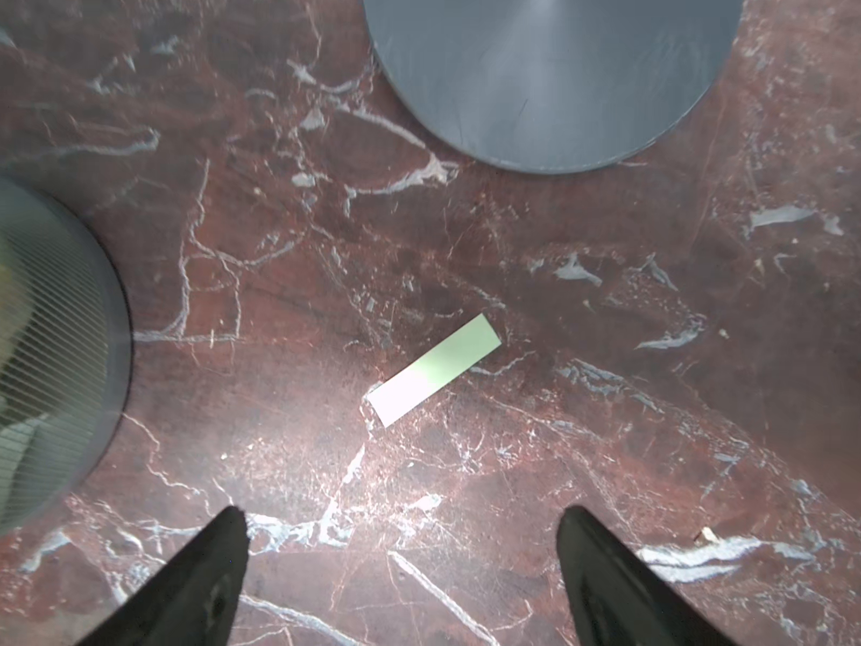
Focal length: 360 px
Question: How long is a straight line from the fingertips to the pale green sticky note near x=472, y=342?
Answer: 0.116 m

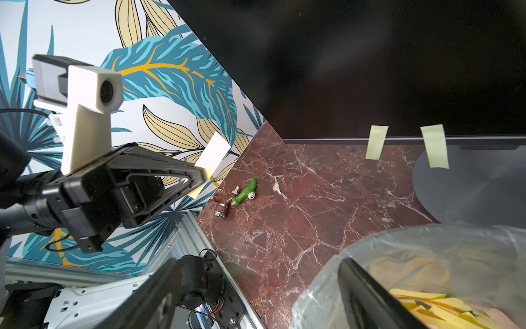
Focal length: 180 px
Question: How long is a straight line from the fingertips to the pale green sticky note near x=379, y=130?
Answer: 0.247 m

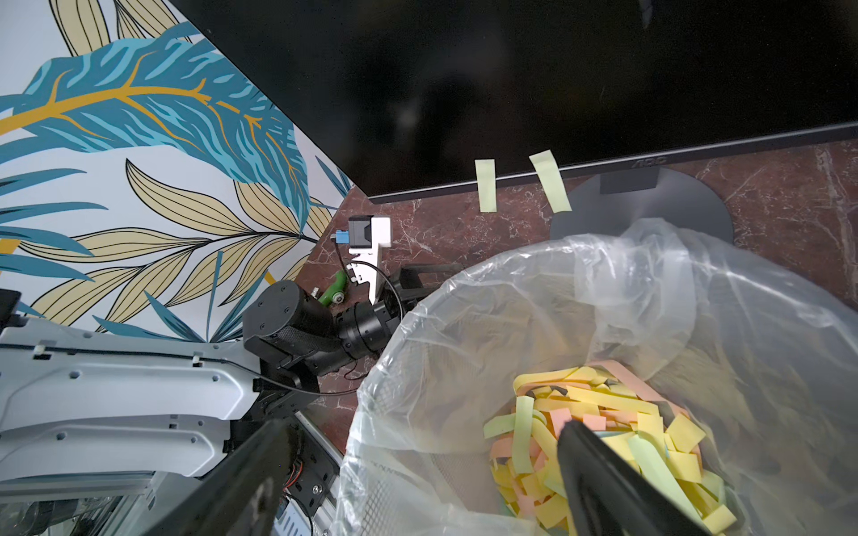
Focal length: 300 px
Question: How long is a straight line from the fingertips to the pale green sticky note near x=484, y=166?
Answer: 0.263 m

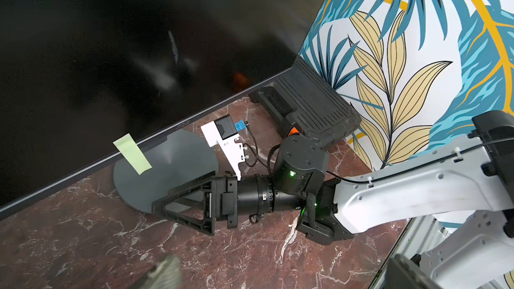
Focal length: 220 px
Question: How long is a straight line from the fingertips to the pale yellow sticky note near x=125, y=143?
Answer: 0.269 m

